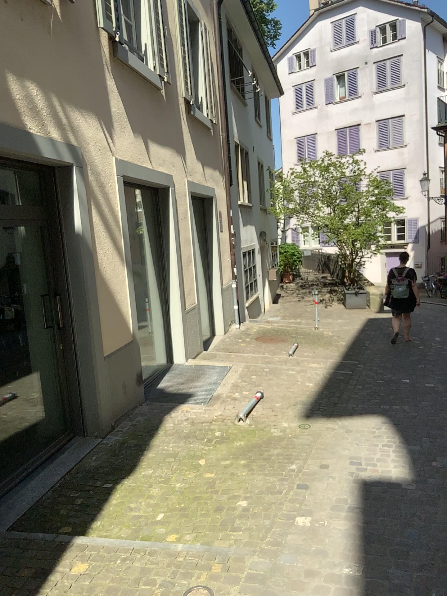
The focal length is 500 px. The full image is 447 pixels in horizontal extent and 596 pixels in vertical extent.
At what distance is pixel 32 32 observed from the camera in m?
3.80

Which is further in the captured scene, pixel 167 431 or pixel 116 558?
pixel 167 431

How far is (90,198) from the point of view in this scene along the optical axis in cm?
457

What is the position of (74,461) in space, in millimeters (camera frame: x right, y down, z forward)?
(-1244, 1367, 4129)

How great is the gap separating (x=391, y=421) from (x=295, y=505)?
1.82 m

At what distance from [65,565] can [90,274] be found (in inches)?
98.4

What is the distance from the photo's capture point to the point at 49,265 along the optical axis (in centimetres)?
445

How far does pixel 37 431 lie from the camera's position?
14.5 feet

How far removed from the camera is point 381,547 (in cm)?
261

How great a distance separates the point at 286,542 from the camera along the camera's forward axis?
2.71 meters

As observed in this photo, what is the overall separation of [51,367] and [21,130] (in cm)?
213

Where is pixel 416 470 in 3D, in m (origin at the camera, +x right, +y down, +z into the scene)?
(1.36, 1.23, 3.52)

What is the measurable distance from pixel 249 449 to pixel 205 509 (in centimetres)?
100

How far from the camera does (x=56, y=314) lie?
448cm

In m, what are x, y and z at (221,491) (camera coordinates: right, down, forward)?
(-0.02, 1.34, 3.42)

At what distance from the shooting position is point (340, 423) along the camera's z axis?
4.59m

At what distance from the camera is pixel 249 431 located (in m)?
4.56

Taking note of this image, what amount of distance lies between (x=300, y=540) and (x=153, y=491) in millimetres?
1219

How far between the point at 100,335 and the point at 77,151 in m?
1.66
